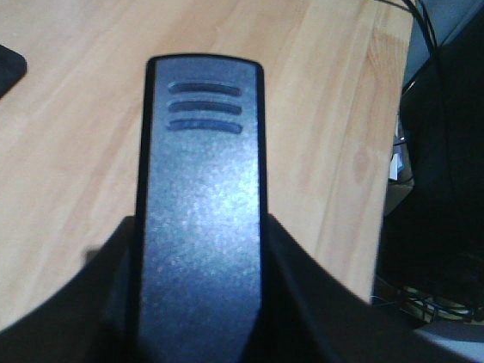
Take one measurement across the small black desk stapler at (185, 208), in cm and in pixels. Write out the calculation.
Real size ≈ 2.9 cm
Edge pixels: (137, 205), (262, 215)
Apparent size = √((262 − 137)² + (215 − 205)²) = 125 px
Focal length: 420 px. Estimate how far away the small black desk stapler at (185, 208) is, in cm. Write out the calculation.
Distance = focal length × real size ÷ apparent size = 420 × 2.9 ÷ 125 = 9.7 cm
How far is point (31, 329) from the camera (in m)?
0.07
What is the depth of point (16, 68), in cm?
35.6
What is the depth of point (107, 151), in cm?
33.3
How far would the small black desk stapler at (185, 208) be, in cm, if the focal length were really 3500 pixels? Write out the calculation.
Distance = focal length × real size ÷ apparent size = 3500 × 2.9 ÷ 125 = 81.2 cm
